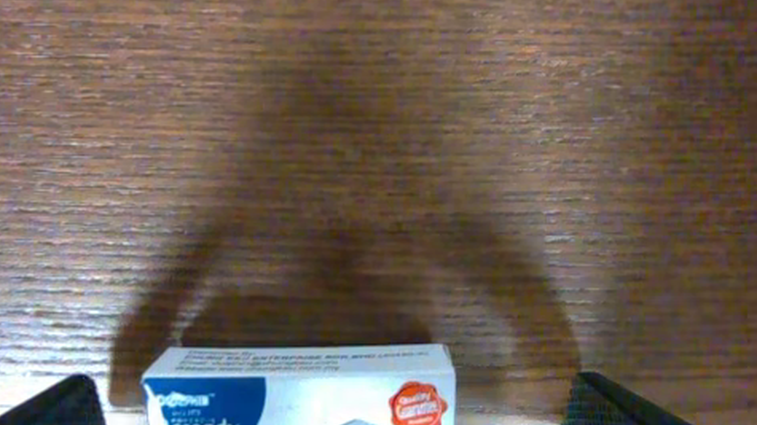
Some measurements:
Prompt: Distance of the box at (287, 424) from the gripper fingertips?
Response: 0.014 m

